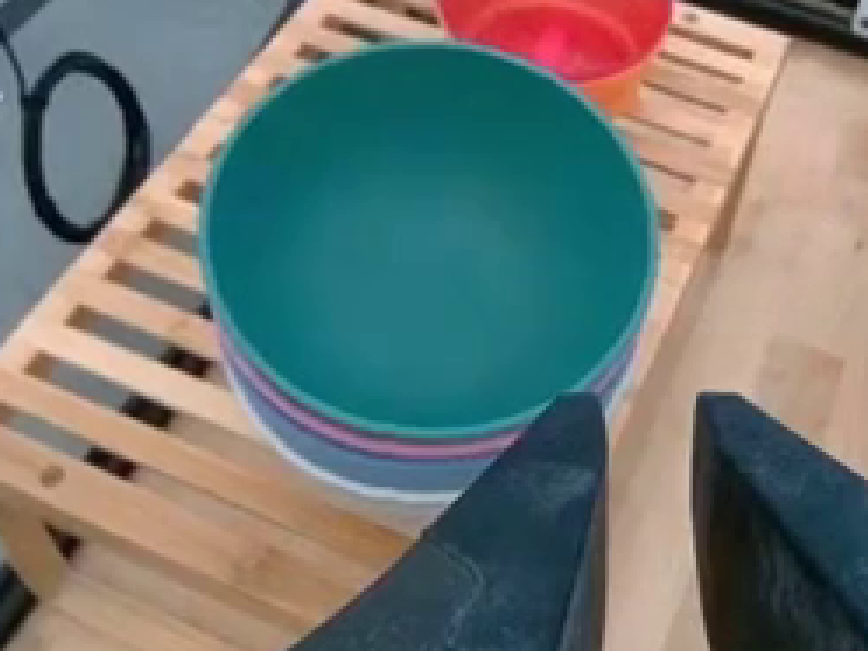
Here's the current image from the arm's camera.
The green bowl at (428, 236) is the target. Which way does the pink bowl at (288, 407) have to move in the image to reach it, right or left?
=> right
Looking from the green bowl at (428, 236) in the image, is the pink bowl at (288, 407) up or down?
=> down
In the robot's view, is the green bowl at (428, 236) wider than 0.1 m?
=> Yes.
